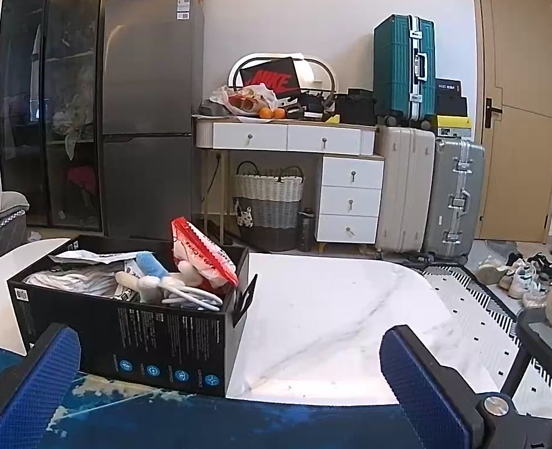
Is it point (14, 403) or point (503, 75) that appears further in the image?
point (503, 75)

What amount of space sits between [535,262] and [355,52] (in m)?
1.736

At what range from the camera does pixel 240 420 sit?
21.4 centimetres

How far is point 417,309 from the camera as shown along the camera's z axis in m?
0.370

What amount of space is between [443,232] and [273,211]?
39.37 inches

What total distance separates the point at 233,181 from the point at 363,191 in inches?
29.58

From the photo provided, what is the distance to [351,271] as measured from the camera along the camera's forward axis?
0.460 metres

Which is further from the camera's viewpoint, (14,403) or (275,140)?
(275,140)

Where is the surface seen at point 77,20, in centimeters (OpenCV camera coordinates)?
(-113.0, -122.2, 167.6)

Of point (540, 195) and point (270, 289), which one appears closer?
point (270, 289)

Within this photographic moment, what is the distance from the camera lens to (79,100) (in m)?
1.820

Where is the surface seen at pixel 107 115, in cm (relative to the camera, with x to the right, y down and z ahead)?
(-88.2, -58.5, 173.3)

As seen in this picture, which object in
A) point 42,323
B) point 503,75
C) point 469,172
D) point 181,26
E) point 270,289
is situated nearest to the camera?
point 42,323

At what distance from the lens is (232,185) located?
2.177 m

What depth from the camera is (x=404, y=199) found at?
6.365 ft

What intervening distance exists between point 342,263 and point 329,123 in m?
1.498

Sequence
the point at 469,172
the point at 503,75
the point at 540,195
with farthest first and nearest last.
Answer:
the point at 540,195 → the point at 503,75 → the point at 469,172

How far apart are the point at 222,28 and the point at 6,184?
1.773 m

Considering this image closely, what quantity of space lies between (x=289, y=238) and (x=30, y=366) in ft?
6.680

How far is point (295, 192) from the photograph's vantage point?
202.9cm

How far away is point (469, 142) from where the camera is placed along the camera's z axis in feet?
6.151

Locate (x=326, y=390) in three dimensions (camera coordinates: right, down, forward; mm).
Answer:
(40, 122, 249)

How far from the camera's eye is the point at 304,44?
6.958ft
